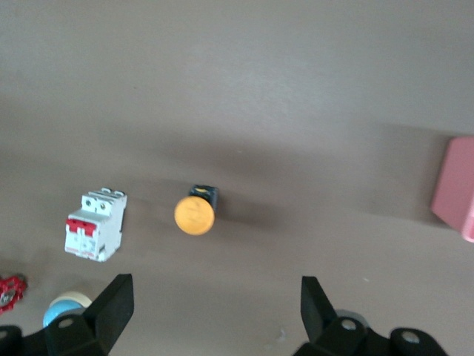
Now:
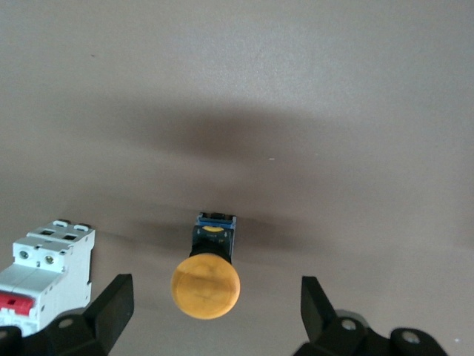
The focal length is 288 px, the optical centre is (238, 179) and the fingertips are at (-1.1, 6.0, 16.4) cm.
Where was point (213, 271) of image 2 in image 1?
[199, 205]
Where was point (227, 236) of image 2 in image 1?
[210, 195]
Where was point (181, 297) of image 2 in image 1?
[180, 219]
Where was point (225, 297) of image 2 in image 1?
[205, 221]
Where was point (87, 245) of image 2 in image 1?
[122, 204]
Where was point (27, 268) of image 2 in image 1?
[89, 212]
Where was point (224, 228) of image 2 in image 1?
[207, 190]
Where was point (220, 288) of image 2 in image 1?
[202, 216]
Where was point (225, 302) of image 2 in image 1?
[205, 224]
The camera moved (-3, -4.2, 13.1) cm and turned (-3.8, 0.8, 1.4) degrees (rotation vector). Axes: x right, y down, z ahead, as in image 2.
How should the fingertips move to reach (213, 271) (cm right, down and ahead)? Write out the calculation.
In image 1: (199, 205)
Lens distortion: small
Corrected for the turn = (199, 205) rotated by (3.8, -0.8, -1.4) degrees = (195, 187)
Shift in y = 187 - 271 = -84 px
Pixels from centre = 187 - 179 = 8 px
Depth = (focal length * move down - pixels from centre * move ahead) / shift = (288 * (-4.2) - 8 * 13.1) / (-84) = (-1209.6 - 104.8) / (-84) = -1314.4 / (-84) = 15.6 cm
Right of the camera = (x - centre x) * depth / focal length = (213 - 238) * 15.6 / 288 = -1.4 cm
Down from the camera = (y - centre y) * depth / focal length = (271 - 179) * 15.6 / 288 = 5.0 cm
From the fingertips = (right, down, depth) - fingertips = (-1.4, 5.0, 15.6) - (-1.1, 6.0, 16.4) = (-0.3, -1.0, -0.8) cm
Is that point where the fingertips would close? yes
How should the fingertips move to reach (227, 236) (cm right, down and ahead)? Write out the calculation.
In image 1: (210, 195)
Lens distortion: small
Corrected for the turn = (210, 195) rotated by (3.8, -0.8, -1.4) degrees = (206, 177)
Shift in y = 177 - 236 = -59 px
Pixels from centre = 177 - 179 = -2 px
Depth = (focal length * move down - pixels from centre * move ahead) / shift = (288 * (-4.2) - (-2) * 13.1) / (-59) = (-1209.6 - (-26.2)) / (-59) = -1183.4 / (-59) = 20.1 cm
Right of the camera = (x - centre x) * depth / focal length = (227 - 238) * 20.1 / 288 = -0.8 cm
Down from the camera = (y - centre y) * depth / focal length = (236 - 179) * 20.1 / 288 = 4.0 cm
From the fingertips = (right, down, depth) - fingertips = (-0.8, 4.0, 20.1) - (-1.1, 6.0, 16.4) = (0.3, -2.0, 3.7) cm
Is that point where the fingertips would close? no
